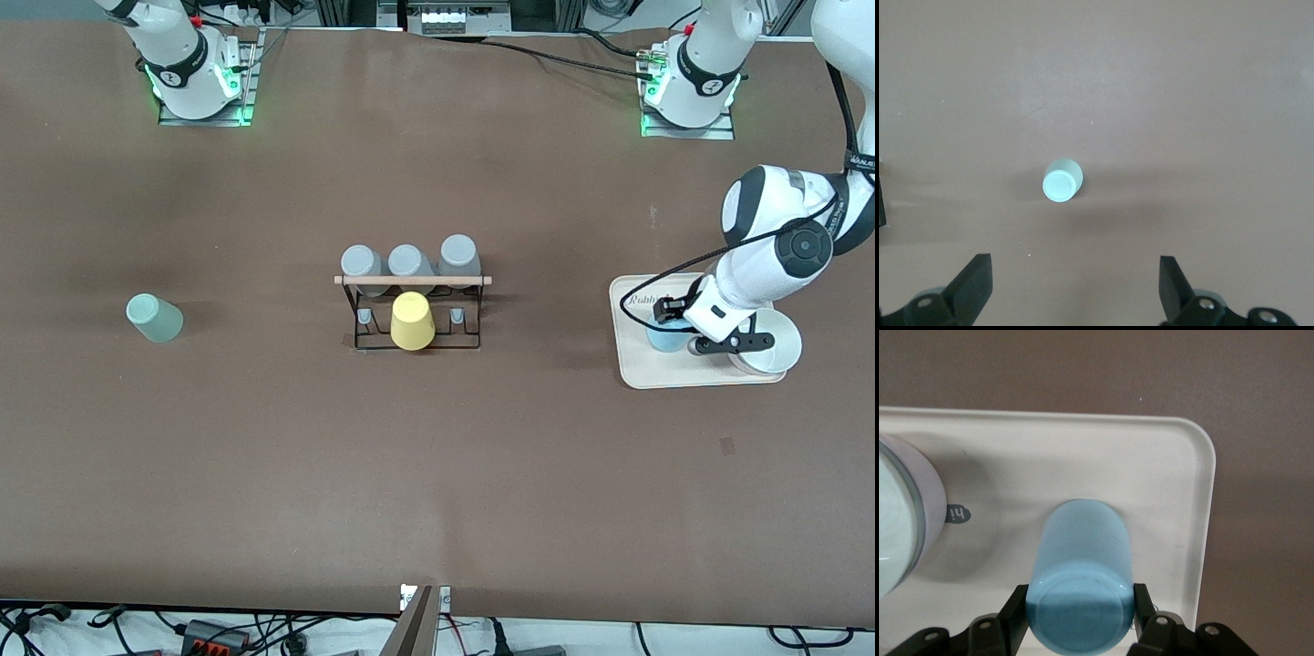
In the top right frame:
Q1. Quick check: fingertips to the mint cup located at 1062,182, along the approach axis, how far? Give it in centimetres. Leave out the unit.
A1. 32.0

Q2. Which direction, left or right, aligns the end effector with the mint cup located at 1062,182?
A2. left

